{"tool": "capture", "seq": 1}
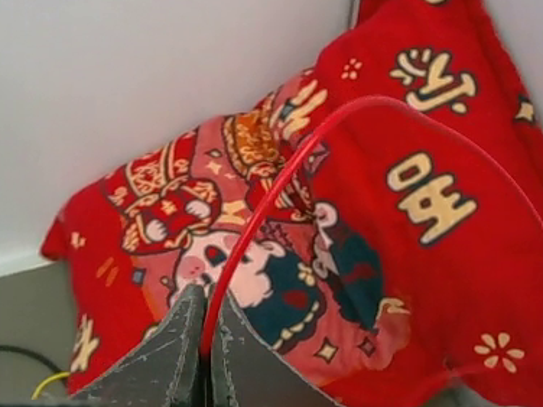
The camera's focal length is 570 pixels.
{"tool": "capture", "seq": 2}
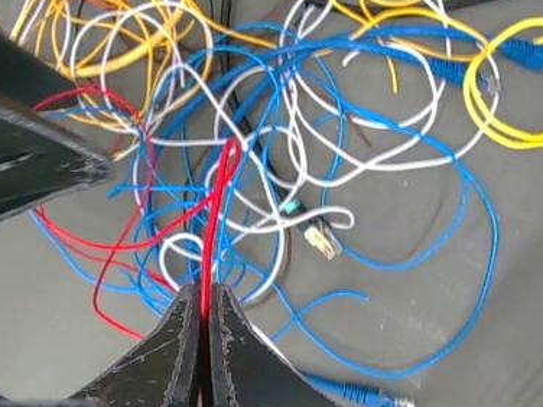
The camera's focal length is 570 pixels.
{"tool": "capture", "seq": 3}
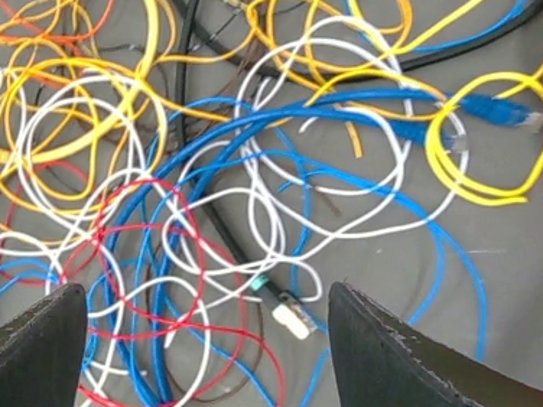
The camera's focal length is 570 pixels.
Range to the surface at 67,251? About 35.8 cm.
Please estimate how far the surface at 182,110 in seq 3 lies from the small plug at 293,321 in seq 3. About 14.5 cm apart.
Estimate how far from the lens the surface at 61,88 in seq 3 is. Maybe 37.9 cm.
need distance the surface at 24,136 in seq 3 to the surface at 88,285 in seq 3 It comes to 10.9 cm.
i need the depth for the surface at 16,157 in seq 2 I'd say 22.6 cm.
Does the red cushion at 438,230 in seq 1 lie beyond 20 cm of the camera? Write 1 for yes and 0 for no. 1
